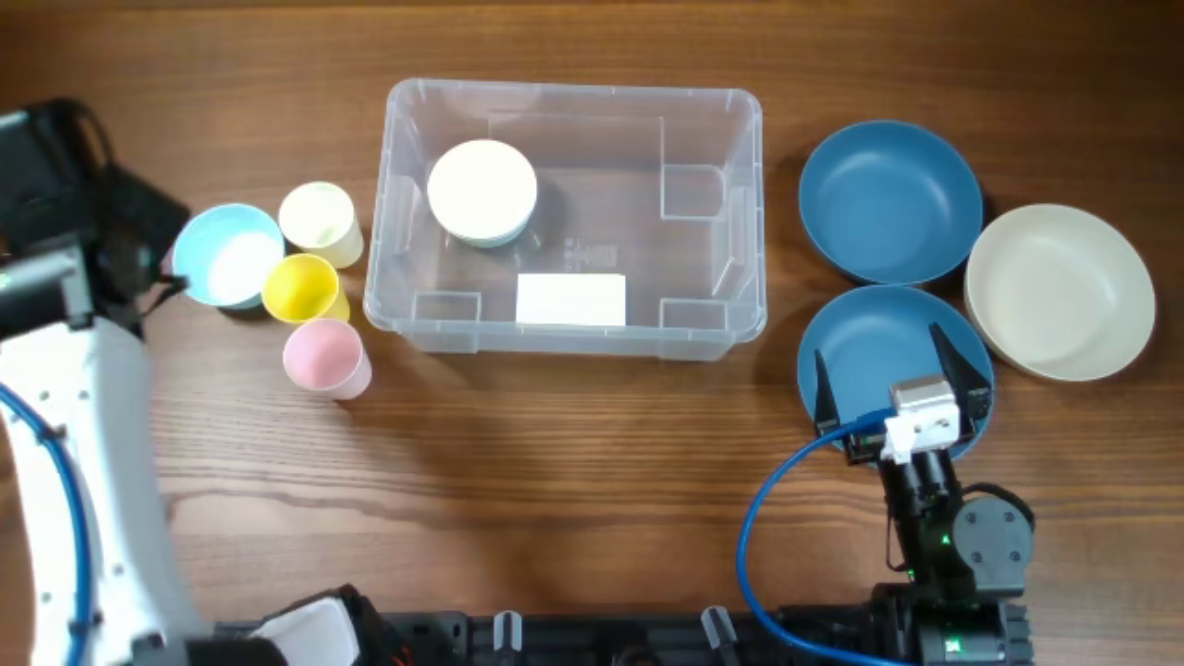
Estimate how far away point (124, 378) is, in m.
0.455
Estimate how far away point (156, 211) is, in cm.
62.1
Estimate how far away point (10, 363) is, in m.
0.429
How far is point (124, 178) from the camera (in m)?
0.608
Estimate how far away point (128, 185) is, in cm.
61.0
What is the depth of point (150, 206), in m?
0.619
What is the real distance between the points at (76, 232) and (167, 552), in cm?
17.9
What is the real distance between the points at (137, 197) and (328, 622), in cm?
34.9
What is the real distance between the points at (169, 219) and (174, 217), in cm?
0.4
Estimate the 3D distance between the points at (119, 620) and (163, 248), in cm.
32.5
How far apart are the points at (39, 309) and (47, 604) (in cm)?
14.9
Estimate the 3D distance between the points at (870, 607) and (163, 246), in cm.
63.2
